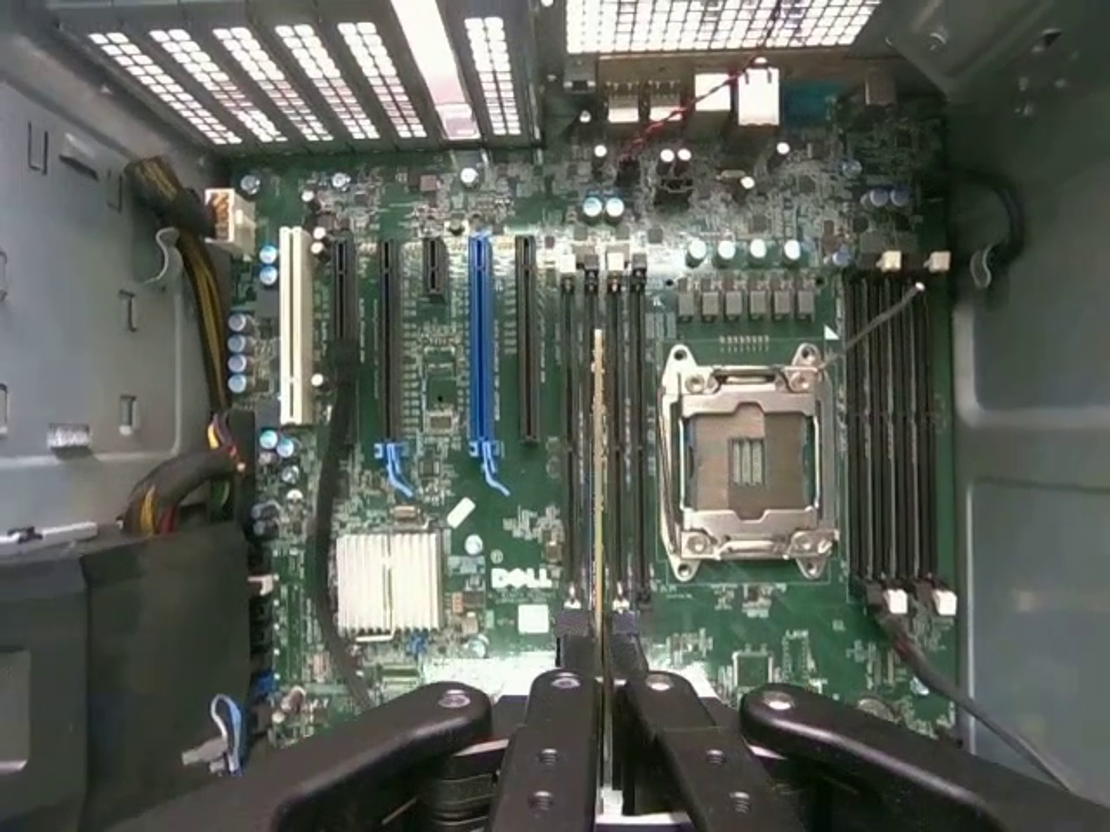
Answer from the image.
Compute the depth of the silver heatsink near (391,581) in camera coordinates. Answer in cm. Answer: around 30.2 cm
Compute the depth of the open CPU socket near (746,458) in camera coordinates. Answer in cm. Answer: around 30.2 cm
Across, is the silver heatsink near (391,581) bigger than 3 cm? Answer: yes
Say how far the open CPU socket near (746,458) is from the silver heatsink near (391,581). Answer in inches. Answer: around 6.6 in
